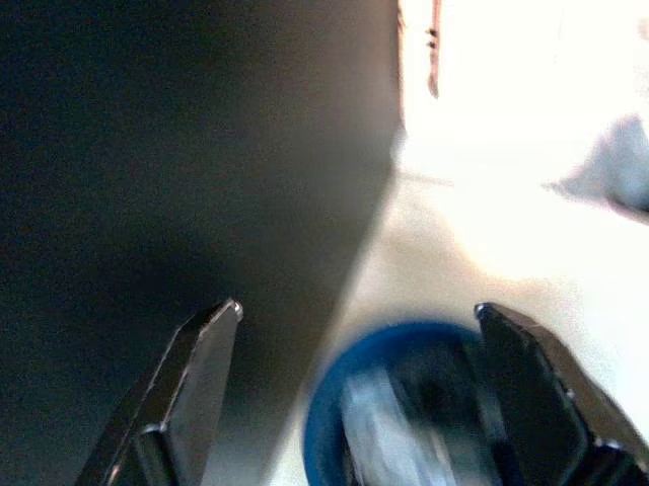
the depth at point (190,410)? About 7.6 cm
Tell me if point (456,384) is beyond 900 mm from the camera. No
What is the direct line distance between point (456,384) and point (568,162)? About 63.2 cm
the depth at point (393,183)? About 94.5 cm
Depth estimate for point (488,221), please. About 85.5 cm
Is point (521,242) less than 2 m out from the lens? Yes
